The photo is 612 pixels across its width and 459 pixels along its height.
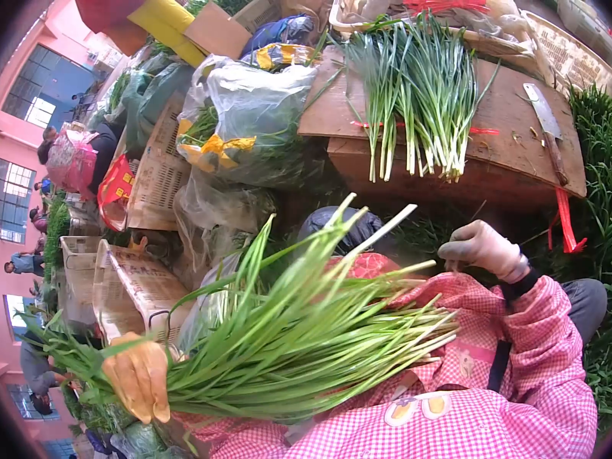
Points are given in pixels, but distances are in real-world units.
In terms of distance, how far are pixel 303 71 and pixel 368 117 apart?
0.709 ft

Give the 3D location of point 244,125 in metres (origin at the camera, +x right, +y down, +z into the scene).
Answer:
(-0.152, -0.252, 0.521)

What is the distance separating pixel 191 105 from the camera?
63.4cm

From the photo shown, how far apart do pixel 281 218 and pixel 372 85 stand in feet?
1.981

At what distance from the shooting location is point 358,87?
1.588 feet

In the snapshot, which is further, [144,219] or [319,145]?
[144,219]

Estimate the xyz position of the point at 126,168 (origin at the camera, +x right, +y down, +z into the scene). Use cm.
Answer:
(-80.1, -27.2, 79.7)

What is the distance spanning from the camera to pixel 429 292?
1.164ft

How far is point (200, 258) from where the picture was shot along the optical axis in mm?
879

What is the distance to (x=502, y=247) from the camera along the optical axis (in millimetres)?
227

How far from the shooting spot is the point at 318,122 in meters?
0.510

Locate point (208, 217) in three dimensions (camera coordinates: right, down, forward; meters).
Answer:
(-0.310, -0.037, 0.702)

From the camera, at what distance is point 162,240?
3.493 ft

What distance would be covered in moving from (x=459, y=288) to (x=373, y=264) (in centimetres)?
23.0

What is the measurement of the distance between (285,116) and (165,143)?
61.8 centimetres

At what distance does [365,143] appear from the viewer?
1.532 ft

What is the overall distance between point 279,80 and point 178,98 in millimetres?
637

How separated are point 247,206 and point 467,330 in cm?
66.4

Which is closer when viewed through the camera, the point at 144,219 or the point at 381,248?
the point at 381,248

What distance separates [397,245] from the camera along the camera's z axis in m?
0.647
